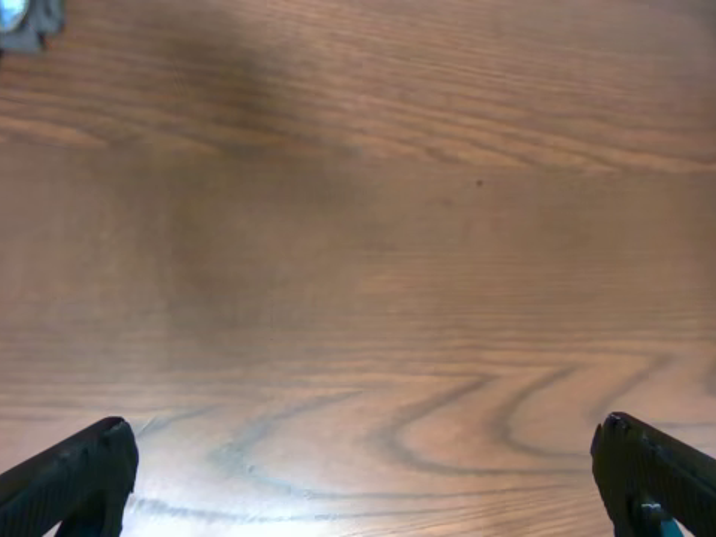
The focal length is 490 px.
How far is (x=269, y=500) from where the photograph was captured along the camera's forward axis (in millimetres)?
331

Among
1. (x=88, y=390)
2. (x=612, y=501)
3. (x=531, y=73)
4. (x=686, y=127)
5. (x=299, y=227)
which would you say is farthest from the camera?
(x=686, y=127)

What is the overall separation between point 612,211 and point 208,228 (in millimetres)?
366

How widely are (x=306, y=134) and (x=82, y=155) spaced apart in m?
0.158

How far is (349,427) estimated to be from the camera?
354mm

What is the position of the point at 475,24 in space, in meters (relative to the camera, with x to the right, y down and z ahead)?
(0.108, -0.225, 0.444)

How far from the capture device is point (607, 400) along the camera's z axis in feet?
1.377

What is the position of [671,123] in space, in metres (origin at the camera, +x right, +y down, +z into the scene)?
(0.328, -0.152, 0.496)

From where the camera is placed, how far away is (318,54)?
39.5cm

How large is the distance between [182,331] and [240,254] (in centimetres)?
6.7

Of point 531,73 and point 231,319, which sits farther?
point 531,73

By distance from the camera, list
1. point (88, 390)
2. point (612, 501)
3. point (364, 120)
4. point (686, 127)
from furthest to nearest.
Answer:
point (686, 127) > point (364, 120) > point (88, 390) > point (612, 501)

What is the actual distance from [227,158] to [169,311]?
118mm

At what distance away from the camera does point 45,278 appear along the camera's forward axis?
0.315m

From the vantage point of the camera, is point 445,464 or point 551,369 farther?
point 551,369

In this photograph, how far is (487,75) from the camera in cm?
43.8

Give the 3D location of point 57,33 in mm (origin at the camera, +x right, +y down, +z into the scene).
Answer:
(-212, -165, 341)

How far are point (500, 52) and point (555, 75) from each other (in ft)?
0.203

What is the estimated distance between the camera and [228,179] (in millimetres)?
359

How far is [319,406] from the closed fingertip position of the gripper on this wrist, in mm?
266

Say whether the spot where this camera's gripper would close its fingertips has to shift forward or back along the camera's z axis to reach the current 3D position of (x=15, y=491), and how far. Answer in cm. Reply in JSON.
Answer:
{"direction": "back", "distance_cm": 2.9}

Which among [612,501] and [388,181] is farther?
[388,181]

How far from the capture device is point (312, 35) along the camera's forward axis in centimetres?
39.6

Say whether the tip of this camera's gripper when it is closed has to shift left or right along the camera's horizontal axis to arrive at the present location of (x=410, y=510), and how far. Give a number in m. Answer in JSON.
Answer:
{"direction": "right", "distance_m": 0.038}

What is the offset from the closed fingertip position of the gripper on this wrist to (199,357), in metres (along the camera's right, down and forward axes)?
(-0.110, 0.027, 0.239)

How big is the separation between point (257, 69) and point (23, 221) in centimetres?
19.7

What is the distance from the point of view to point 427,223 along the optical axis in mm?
398
